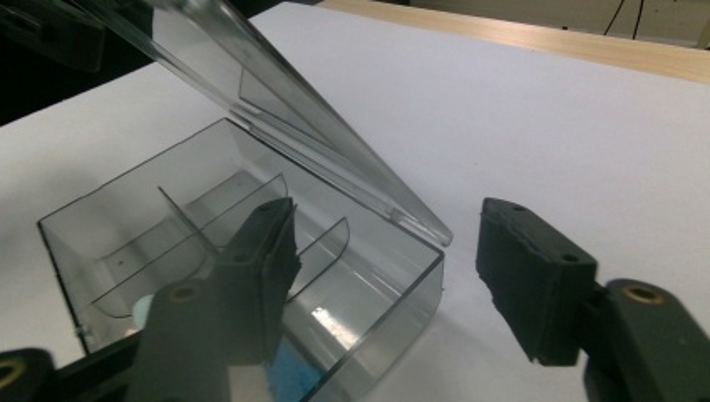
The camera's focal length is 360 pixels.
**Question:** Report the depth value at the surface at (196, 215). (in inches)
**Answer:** It's roughly 9.7 inches from the lens.

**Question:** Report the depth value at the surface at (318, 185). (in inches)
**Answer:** It's roughly 7.6 inches from the lens.

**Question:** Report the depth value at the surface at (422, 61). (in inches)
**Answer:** It's roughly 13.8 inches from the lens.

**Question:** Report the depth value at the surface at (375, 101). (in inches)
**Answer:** It's roughly 12.3 inches from the lens.

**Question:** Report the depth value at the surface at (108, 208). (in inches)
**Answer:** It's roughly 8.5 inches from the lens.

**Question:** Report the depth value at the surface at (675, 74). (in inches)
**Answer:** It's roughly 12.2 inches from the lens.

